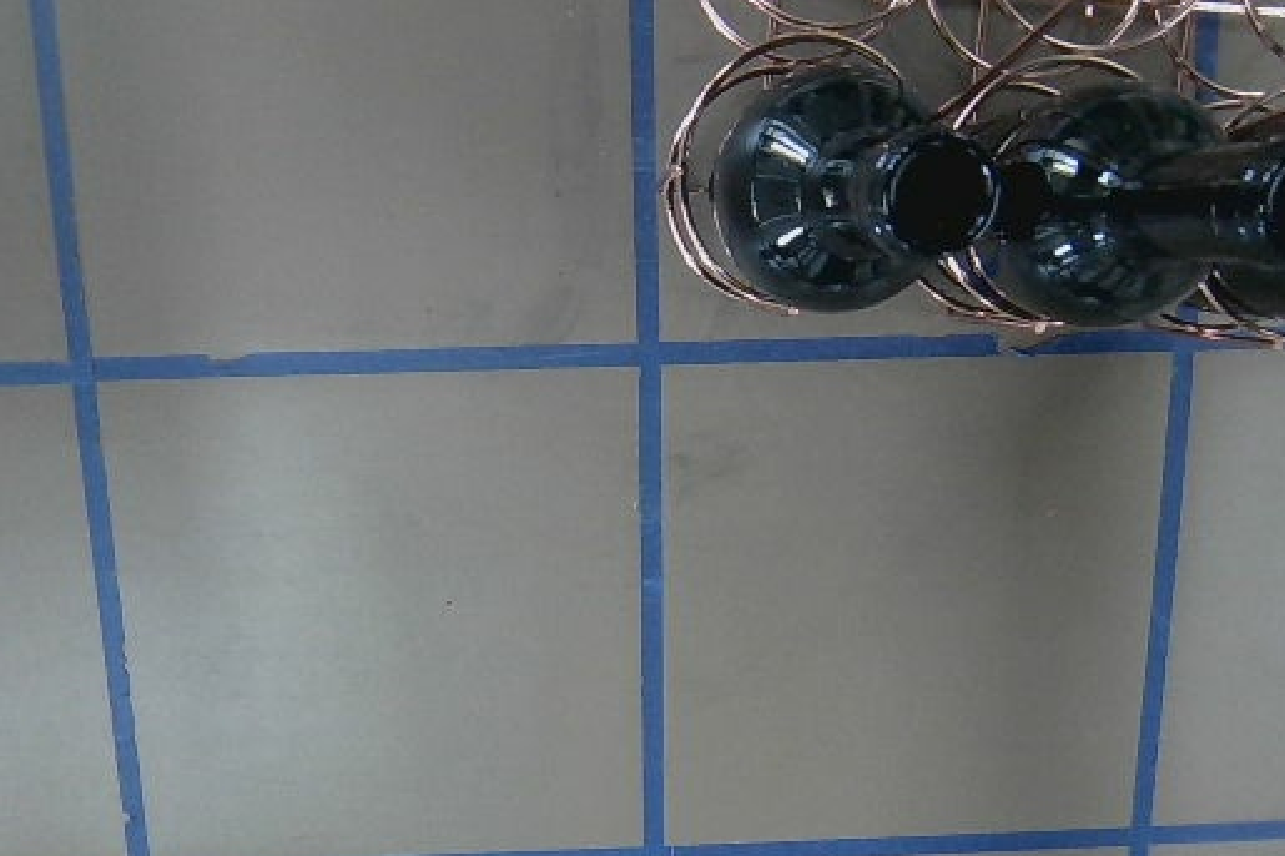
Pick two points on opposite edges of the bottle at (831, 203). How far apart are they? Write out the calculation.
Physical size: about 6.8 cm
Opposite edges: (751, 284), (923, 111)
Size in the image = sqrt((923 - 751)^2 + (284 - 111)^2) = 244 px
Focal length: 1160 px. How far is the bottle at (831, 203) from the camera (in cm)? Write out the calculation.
Depth = focal length * physical size / size in the image = 1160 * 6.8 / 244 = 32.3 cm
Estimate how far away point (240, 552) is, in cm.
51.7
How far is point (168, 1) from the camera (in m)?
0.463
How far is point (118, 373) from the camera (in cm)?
49.7
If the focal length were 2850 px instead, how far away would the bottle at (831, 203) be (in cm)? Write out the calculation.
Depth = focal length * physical size / size in the image = 2850 * 6.8 / 244 = 79.4 cm
